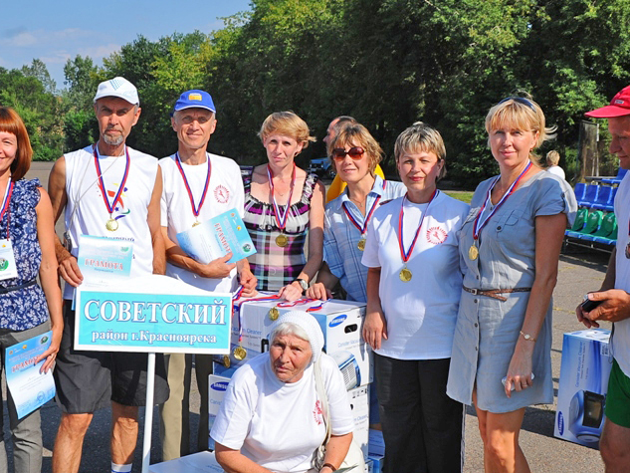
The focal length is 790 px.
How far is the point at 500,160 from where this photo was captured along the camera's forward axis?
3.78 meters

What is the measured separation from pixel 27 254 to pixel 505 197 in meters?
2.32

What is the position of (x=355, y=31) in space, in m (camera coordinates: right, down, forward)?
(1.95, -9.94, 38.99)

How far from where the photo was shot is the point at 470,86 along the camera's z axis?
110ft

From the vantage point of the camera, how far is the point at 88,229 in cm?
412

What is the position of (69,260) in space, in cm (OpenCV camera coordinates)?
(-128, 12, 406)

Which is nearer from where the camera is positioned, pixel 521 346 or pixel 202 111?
pixel 521 346

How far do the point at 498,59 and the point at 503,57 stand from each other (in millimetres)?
206

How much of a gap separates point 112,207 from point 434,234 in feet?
5.52

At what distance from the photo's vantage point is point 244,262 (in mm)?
4770

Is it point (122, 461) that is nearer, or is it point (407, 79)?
point (122, 461)

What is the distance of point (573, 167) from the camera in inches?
1314

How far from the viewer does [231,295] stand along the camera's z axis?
4320 mm

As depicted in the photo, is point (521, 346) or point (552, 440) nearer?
point (521, 346)

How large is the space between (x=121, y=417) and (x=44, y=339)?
740mm

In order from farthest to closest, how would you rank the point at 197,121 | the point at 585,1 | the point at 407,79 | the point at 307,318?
1. the point at 407,79
2. the point at 585,1
3. the point at 197,121
4. the point at 307,318

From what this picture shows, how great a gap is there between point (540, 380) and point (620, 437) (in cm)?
43

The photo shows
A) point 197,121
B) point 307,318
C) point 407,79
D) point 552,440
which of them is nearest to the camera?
point 307,318

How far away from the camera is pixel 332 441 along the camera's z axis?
3.77 metres

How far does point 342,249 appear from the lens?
481cm

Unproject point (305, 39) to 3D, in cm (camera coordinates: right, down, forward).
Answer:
(-61, -1150, 4674)

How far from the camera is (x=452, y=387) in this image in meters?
3.97

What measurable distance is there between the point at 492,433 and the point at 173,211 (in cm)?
215
